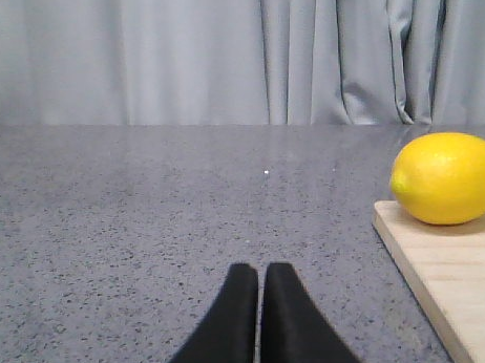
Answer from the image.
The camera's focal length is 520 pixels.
How far are the gripper fingertips from the lemon at (448, 178) in m? Just the number.
Answer: 0.260
